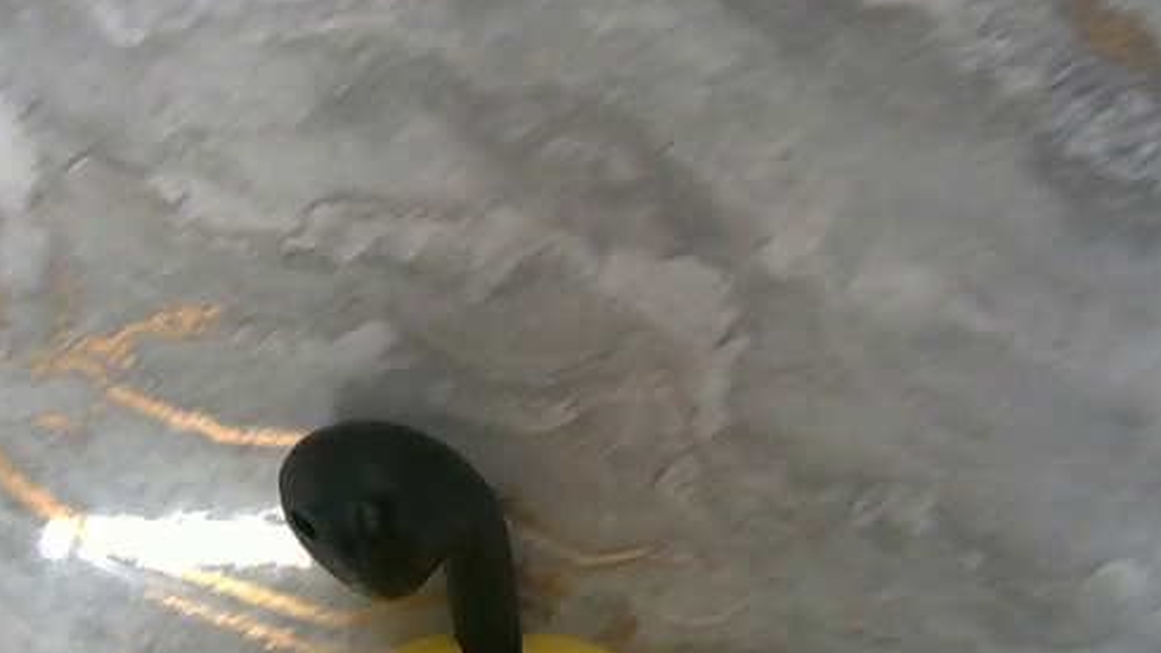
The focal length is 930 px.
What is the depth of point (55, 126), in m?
0.081
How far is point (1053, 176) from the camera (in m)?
0.076
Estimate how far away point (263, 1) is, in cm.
7.6
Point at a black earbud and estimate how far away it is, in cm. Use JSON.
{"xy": [393, 512], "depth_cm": 7.5}
